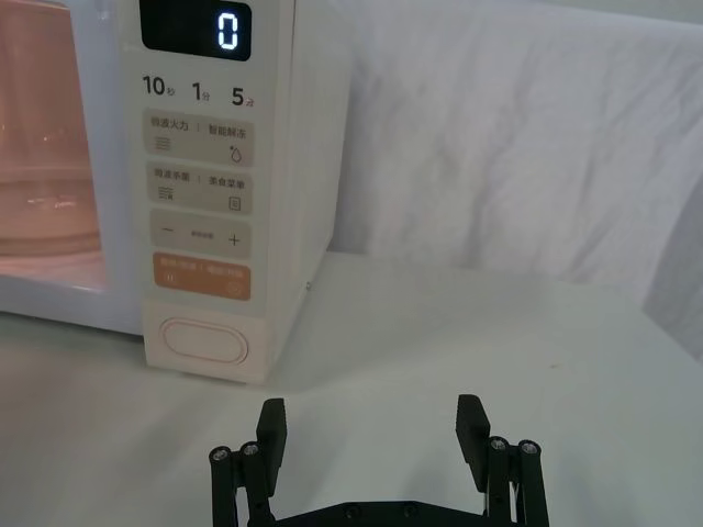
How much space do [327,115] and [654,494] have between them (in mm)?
332

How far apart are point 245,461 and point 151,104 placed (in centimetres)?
17.4

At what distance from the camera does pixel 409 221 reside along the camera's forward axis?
1.949 feet

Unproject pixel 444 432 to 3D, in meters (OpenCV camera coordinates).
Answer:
(0.062, 0.109, 0.285)

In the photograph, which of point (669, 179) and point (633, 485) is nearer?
point (633, 485)

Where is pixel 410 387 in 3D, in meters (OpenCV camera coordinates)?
(0.044, 0.089, 0.320)

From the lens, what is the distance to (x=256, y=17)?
0.634 ft

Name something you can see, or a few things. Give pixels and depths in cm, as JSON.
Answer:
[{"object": "button", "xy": [205, 342], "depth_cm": 27.1}]

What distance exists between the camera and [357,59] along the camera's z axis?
1.684 feet

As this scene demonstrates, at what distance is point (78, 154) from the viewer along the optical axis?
44.5 cm

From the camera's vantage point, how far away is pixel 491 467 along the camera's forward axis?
0.141 metres

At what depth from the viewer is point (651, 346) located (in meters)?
0.415

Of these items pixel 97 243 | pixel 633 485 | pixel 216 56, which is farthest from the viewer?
pixel 97 243

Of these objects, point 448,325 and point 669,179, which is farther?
point 669,179

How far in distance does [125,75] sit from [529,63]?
46.3 cm

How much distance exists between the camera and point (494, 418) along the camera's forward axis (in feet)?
0.988

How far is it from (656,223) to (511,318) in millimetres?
309

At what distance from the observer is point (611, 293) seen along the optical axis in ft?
1.695
